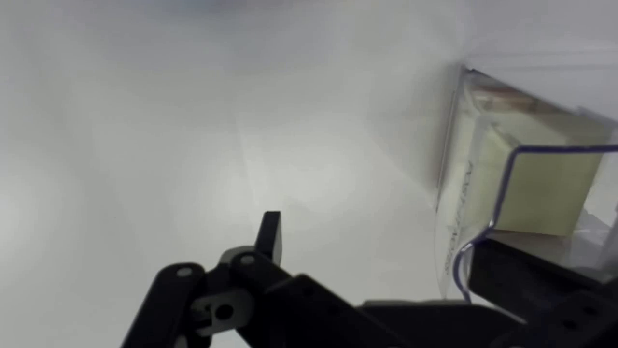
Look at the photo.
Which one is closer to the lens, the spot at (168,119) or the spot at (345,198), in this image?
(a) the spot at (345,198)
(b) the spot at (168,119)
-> b
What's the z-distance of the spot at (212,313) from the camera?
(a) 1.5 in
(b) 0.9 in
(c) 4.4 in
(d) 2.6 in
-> c
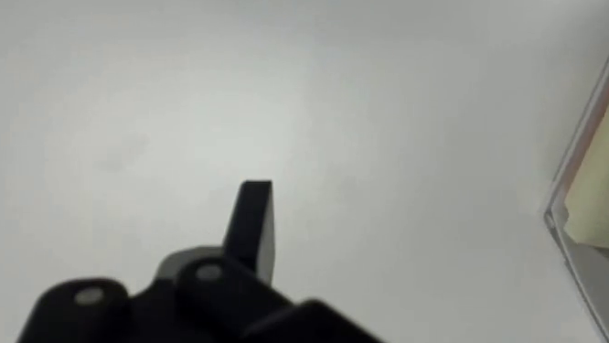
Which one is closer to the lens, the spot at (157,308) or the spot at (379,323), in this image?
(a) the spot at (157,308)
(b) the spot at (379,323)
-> a
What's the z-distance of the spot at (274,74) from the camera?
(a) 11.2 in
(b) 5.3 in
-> a
